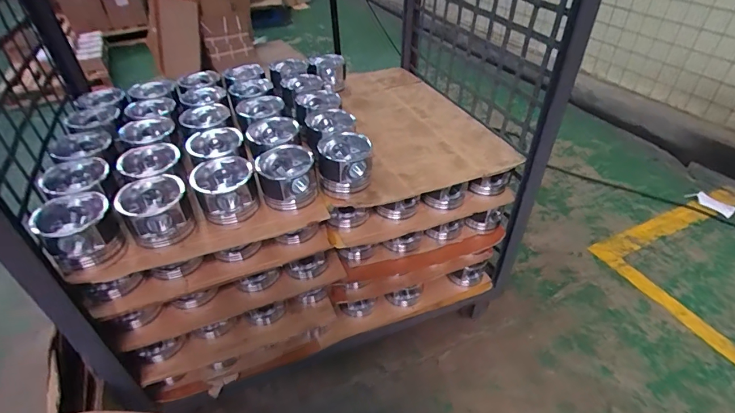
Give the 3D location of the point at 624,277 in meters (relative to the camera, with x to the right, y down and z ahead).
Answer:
(0.930, 0.258, 1.448)

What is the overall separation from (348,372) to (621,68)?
2.377 m

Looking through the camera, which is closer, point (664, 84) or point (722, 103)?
point (722, 103)

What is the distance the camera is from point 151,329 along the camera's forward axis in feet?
2.749

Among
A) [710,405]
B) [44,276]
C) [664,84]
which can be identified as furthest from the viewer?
[664,84]

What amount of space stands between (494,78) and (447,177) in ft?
1.033

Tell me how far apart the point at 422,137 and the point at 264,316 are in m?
0.608

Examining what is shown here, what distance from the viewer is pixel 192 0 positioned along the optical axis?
90.32 inches

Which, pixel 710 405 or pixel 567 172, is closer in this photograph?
pixel 710 405

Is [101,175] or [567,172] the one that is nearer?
[101,175]

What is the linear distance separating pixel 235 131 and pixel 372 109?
451mm

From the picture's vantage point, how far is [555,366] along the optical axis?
119.1 cm

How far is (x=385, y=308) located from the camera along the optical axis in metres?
1.124

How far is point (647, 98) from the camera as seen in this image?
7.422 feet

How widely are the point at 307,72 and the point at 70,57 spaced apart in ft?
1.944

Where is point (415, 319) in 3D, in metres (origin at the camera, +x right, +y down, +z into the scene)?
(0.140, 0.329, 1.168)

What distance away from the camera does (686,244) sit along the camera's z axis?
1.530 m

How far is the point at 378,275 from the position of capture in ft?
3.385

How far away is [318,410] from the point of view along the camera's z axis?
3.693 feet

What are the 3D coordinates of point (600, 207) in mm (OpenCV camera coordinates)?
(1014, 4, 1736)

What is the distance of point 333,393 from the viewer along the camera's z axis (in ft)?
3.799

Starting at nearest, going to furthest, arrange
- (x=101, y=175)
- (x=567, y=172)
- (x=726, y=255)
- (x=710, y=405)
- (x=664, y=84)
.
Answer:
(x=101, y=175) < (x=710, y=405) < (x=726, y=255) < (x=567, y=172) < (x=664, y=84)

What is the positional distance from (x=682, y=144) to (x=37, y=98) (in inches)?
102.32
